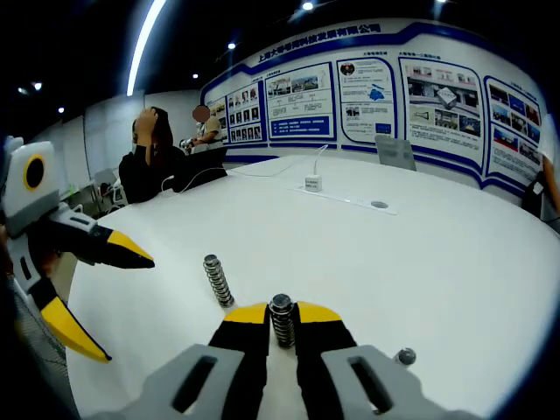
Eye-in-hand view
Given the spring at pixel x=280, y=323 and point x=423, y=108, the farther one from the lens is point x=423, y=108.
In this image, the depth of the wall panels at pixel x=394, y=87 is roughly 131.3 centimetres.
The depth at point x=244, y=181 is 59.9 centimetres.
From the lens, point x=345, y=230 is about 28.0 centimetres away.
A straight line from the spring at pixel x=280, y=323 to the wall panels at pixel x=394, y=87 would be 219.5 centimetres long.
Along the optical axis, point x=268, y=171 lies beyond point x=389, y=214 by 40.9 centimetres.
